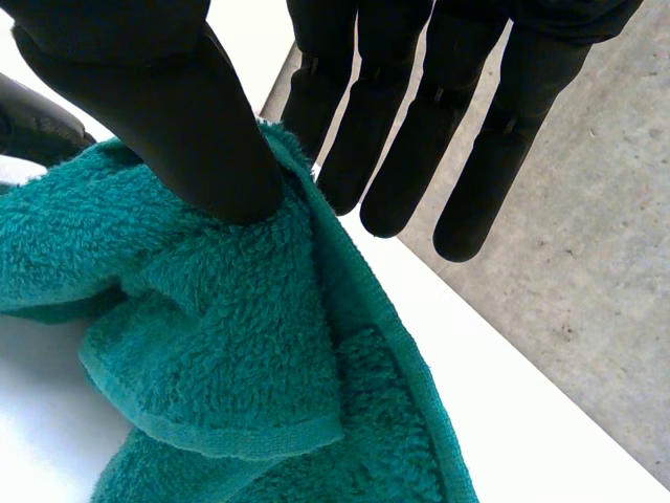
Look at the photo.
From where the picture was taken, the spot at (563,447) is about 48.3 centimetres away.
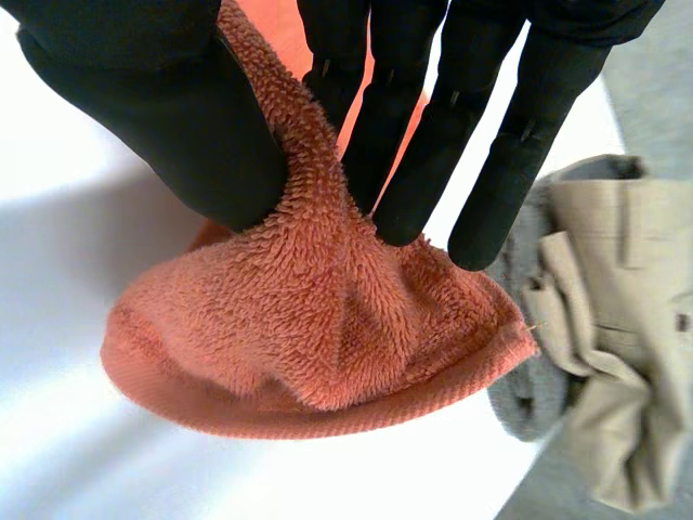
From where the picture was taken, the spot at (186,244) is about 22.5 centimetres away.
